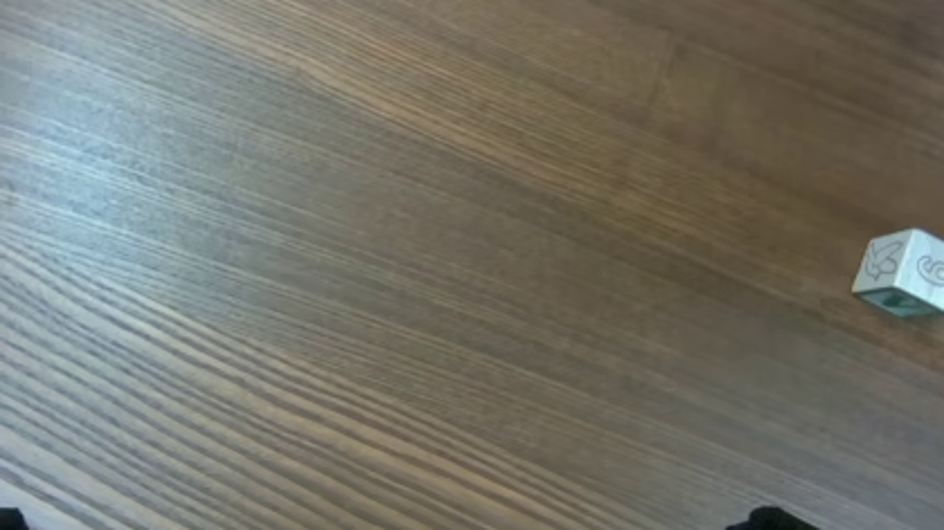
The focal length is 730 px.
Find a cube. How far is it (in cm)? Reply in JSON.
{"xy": [915, 266], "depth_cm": 32.7}
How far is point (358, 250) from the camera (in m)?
0.34
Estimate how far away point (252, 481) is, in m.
0.32
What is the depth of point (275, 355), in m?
0.33
